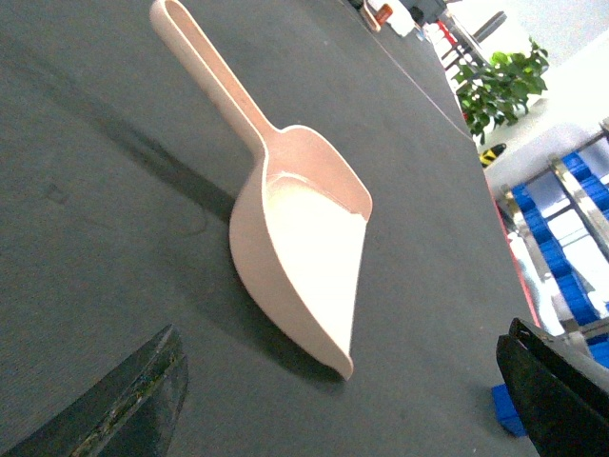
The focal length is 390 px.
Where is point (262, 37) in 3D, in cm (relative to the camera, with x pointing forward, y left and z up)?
(62.6, 8.4, 32.8)

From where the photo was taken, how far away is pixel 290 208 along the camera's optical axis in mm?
404

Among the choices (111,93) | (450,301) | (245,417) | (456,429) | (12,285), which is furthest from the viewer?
(450,301)

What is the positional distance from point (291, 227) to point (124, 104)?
18.7 centimetres

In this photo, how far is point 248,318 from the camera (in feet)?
0.979

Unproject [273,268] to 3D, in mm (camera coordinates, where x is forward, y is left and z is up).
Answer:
(273, 28, -22)

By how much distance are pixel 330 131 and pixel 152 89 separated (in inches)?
11.97

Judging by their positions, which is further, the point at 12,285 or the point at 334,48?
the point at 334,48

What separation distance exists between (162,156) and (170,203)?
4.9 cm

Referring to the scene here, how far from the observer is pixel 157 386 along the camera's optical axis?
8.4 cm

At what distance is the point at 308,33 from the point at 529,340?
33.55 inches

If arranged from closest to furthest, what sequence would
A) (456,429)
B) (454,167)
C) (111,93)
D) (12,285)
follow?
(12,285) < (111,93) < (456,429) < (454,167)

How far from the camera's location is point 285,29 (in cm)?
73.2

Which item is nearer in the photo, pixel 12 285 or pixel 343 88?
pixel 12 285

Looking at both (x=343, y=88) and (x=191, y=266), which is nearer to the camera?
(x=191, y=266)

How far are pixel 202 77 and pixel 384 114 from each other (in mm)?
649

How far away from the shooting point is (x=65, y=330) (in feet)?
0.692

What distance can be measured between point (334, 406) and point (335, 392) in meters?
0.011

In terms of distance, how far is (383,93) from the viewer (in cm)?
96.3

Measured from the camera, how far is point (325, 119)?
623mm

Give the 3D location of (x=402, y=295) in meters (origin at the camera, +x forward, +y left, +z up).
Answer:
(0.477, -0.111, -0.073)

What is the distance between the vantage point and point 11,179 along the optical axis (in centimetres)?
23.5

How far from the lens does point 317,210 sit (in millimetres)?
438
